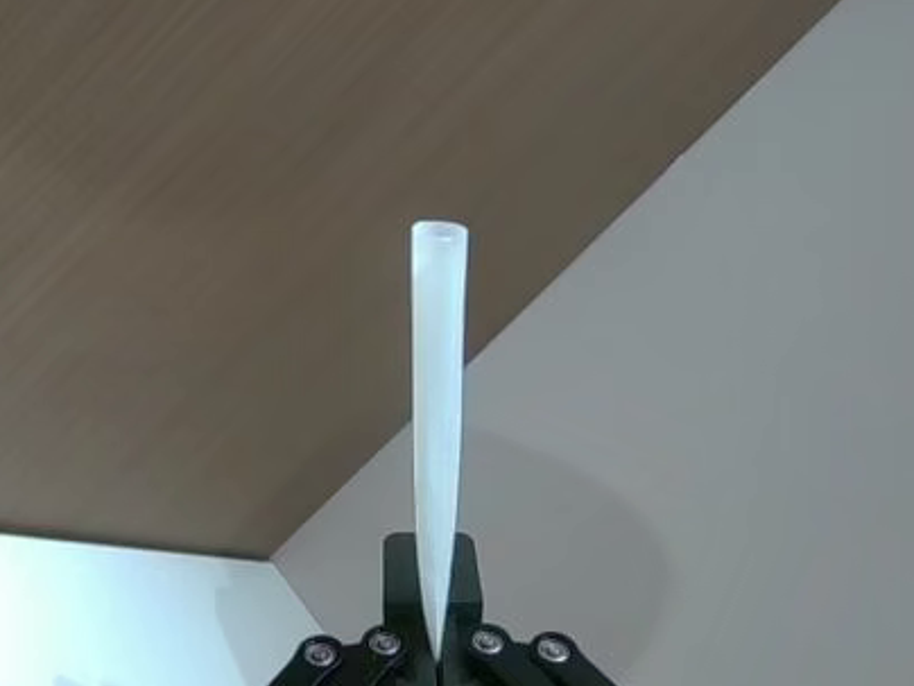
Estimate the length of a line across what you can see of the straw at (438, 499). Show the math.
Actual span ~ 7.5 cm
Edges: (438, 220), (438, 657)
Apparent span = 657 - 220 = 437 px
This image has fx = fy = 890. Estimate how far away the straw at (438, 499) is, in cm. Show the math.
Depth = focal length * actual span / apparent span = 890 * 7.5 / 437 = 15.3 cm
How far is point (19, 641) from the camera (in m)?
0.449
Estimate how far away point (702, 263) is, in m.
0.695
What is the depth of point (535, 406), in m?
0.733
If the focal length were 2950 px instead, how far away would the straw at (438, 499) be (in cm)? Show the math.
Depth = focal length * actual span / apparent span = 2950 * 7.5 / 437 = 50.6 cm
